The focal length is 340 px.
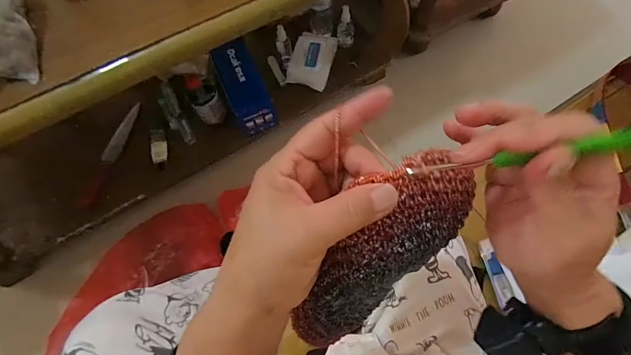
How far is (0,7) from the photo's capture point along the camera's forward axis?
466 millimetres

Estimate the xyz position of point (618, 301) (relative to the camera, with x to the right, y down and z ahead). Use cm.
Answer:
(19.1, 7.8, 20.6)

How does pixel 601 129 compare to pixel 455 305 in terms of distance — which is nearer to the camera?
pixel 601 129

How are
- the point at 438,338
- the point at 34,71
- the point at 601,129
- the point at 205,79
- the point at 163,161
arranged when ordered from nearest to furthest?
the point at 601,129
the point at 438,338
the point at 34,71
the point at 205,79
the point at 163,161

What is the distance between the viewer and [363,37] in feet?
2.988

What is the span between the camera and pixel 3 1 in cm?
46.9

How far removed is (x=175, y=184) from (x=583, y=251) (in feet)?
2.795

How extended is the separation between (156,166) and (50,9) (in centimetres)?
39.9

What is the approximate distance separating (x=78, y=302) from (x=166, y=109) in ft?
1.535

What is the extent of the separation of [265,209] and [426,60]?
1056mm

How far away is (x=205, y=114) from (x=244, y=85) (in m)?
0.110

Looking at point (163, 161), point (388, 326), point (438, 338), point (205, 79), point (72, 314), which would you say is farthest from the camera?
point (163, 161)

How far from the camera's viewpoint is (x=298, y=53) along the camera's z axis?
892 mm

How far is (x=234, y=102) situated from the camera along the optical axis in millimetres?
787

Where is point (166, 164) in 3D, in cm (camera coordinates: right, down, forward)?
(-36.3, -3.2, 86.2)

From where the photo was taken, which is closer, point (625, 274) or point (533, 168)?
point (533, 168)

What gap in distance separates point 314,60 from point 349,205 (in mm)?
788

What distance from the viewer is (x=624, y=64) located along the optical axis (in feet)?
2.062

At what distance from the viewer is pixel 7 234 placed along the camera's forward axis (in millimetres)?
856

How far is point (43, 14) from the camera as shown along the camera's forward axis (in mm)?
517

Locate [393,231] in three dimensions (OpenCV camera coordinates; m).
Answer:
(0.045, 0.030, 0.193)

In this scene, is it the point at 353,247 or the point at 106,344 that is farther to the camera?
the point at 106,344

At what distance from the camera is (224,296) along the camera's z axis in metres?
0.186
